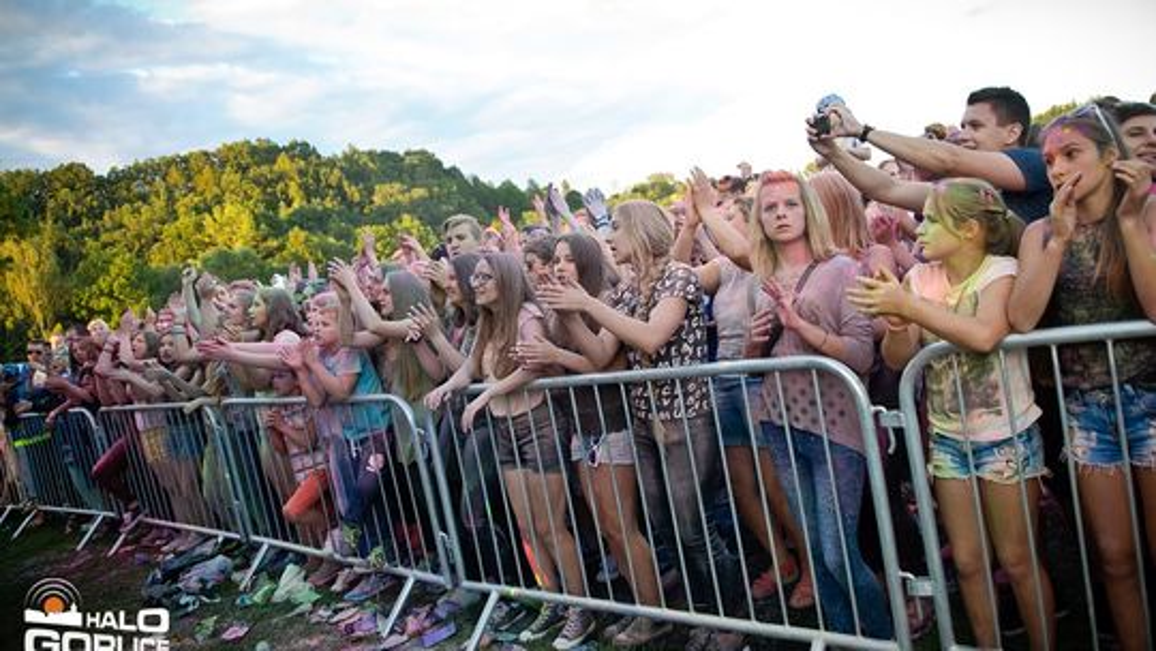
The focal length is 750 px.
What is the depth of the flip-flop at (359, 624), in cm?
478.9
